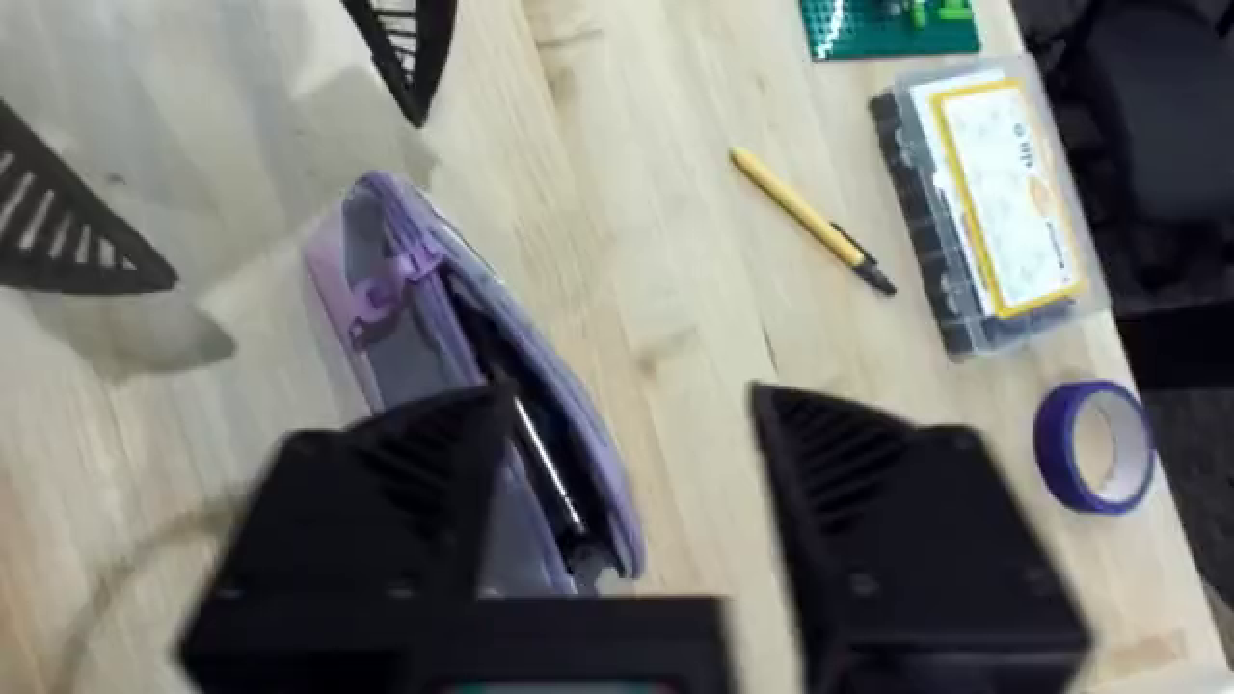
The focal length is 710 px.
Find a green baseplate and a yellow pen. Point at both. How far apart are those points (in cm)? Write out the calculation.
Green baseplate: at (855, 27), depth: about 50.2 cm
Yellow pen: at (820, 228), depth: about 46.4 cm
Offset in the image plane: about 15.3 cm
Depth offset = 50.2 - 46.4 = 3.8 cm
Distance = sqrt(offset in the image plane^2 + depth offset^2) = sqrt(15.3^2 + 3.8^2) = 15.8 cm
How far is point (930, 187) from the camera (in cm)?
47.1
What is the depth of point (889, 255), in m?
0.490
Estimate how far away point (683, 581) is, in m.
0.404
